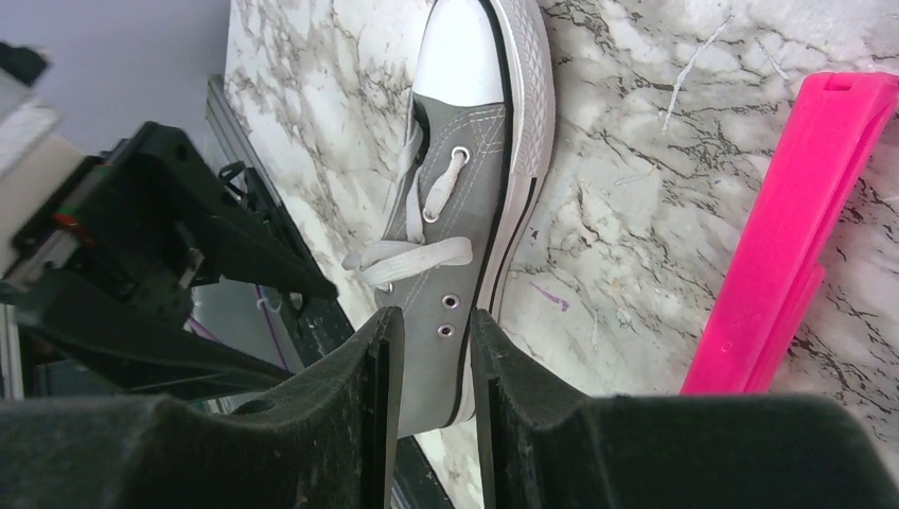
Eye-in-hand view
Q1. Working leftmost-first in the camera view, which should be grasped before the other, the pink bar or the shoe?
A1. the shoe

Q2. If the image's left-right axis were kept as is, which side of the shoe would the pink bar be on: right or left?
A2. right

